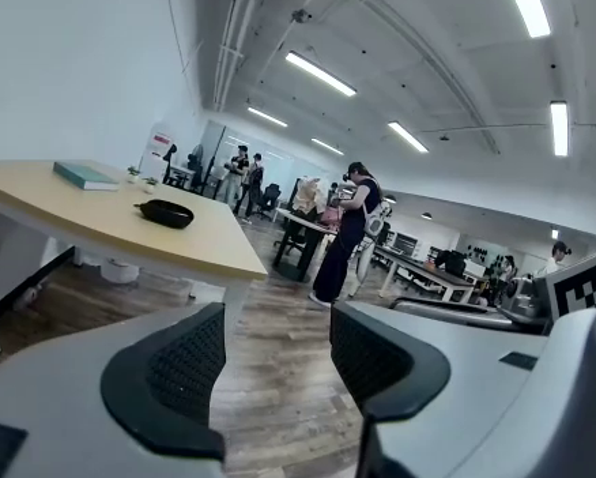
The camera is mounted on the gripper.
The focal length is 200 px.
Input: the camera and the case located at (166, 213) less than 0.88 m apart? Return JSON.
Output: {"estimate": true}
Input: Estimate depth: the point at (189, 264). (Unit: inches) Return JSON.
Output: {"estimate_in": 18.3}
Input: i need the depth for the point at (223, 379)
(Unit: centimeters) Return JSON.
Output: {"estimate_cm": 96.5}
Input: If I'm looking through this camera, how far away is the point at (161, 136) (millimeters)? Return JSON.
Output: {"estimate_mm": 2080}
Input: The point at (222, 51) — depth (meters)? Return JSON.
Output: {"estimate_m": 2.243}
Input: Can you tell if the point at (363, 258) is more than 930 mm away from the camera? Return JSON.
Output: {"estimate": true}
